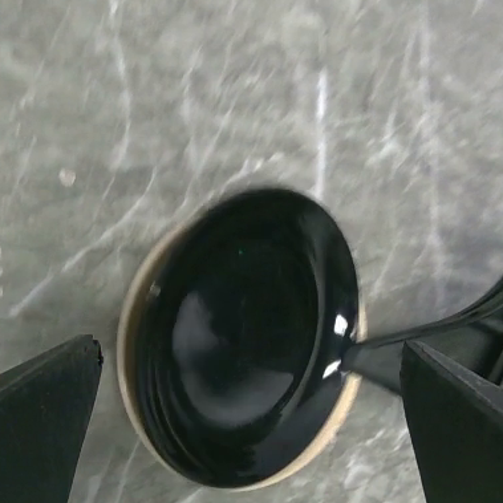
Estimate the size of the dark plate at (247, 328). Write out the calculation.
Actual size ≈ 15.5 cm
Edge pixels: (207, 483), (286, 190)
Size in pixels = √((286 − 207)² + (483 − 190)²) = 303 px
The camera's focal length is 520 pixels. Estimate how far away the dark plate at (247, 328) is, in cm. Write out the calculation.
Depth = focal length × actual size ÷ size in pixels = 520 × 15.5 ÷ 303 = 26.6 cm
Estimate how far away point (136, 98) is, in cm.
25.5
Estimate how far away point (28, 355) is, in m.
0.228
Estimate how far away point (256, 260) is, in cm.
27.1
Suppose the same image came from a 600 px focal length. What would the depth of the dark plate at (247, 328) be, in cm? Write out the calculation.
Depth = focal length × actual size ÷ size in pixels = 600 × 15.5 ÷ 303 = 30.7 cm
